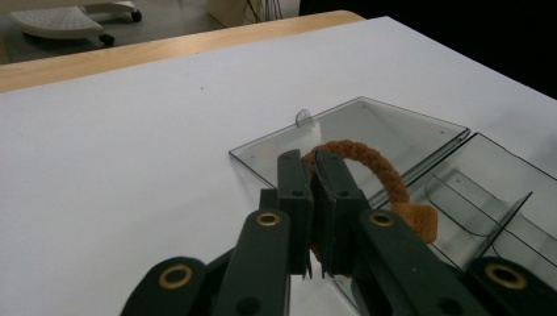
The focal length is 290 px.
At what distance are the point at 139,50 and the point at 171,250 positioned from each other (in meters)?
0.322

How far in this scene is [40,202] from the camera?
20.4 cm

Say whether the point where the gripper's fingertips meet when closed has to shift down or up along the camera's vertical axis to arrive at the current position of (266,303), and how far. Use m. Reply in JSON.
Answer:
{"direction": "down", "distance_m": 0.016}

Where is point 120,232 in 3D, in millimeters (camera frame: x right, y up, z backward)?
(-110, -51, -196)

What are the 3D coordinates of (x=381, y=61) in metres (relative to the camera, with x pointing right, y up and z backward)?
(0.153, 0.144, -0.423)

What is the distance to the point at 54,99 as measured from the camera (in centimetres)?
28.0

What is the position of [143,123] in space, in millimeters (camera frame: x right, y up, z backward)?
(-129, 34, -273)

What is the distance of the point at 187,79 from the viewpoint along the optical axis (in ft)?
1.081

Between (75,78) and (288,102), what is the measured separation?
0.763 feet

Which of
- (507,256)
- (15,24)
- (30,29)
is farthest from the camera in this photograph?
(15,24)

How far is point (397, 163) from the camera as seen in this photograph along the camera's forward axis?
0.275 metres

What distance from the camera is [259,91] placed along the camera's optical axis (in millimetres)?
331

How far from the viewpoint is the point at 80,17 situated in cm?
144.7

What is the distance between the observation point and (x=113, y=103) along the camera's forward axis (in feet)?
0.941

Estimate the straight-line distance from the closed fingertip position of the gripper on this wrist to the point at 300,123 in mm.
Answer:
190

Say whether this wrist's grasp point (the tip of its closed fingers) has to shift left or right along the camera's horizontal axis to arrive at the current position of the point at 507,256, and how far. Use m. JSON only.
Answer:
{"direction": "right", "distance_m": 0.166}

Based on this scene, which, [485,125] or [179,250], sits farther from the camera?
[485,125]

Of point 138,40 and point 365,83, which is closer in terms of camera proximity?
point 365,83

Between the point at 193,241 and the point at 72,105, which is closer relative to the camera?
the point at 193,241

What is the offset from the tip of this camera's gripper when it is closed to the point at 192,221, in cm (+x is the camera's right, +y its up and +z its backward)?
(-7.3, -3.9, -9.4)

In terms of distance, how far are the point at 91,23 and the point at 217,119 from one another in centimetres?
159.1

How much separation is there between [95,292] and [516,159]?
32.2 cm

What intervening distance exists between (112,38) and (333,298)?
5.755 feet

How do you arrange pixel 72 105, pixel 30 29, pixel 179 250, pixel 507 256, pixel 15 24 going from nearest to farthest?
pixel 179 250
pixel 507 256
pixel 72 105
pixel 30 29
pixel 15 24

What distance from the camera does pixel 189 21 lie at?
180.2cm

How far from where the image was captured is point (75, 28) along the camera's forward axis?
1383mm

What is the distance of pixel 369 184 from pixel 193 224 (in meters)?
0.148
